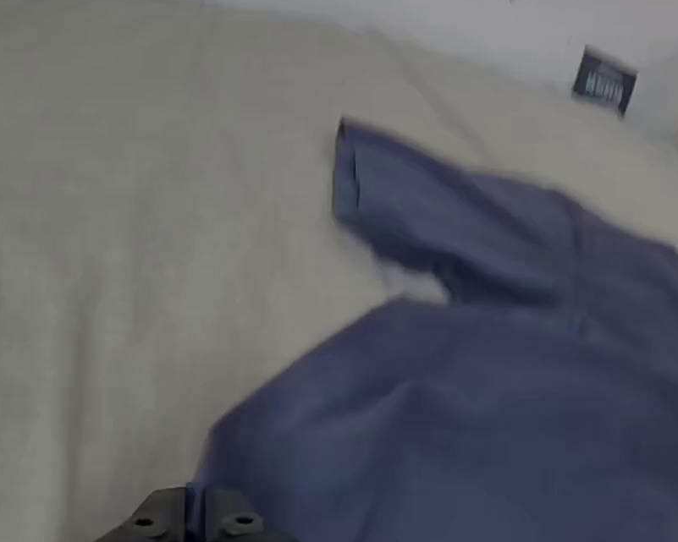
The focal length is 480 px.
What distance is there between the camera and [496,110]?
0.629 meters

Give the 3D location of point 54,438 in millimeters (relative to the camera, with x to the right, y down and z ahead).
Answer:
(-97, 61, 143)

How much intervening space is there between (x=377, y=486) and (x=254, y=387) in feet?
0.207

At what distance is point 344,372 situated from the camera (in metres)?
0.200

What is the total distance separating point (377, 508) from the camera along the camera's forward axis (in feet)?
0.525

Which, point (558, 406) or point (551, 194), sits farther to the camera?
point (551, 194)

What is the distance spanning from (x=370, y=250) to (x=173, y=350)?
0.136m

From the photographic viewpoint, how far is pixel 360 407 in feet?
0.618

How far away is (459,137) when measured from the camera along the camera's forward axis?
1.589 ft

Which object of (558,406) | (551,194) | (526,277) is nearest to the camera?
(558,406)

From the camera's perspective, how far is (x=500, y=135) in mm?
535

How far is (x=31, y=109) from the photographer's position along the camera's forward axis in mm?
306

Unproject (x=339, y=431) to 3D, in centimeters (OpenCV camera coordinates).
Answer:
(0.2, 5.9, 17.6)

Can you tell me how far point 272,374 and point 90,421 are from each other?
0.253 ft

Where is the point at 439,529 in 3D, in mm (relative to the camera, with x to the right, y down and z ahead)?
(42, 93, 163)

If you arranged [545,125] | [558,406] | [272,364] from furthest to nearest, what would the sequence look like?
1. [545,125]
2. [558,406]
3. [272,364]

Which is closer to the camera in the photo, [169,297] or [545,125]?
[169,297]

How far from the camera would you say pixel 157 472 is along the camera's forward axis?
0.491 ft

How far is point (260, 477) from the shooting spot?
0.491 feet

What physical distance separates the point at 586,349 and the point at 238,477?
0.213 meters

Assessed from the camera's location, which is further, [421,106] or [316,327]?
[421,106]

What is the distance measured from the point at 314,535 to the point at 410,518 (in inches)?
1.57

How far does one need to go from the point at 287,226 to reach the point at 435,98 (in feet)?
1.273
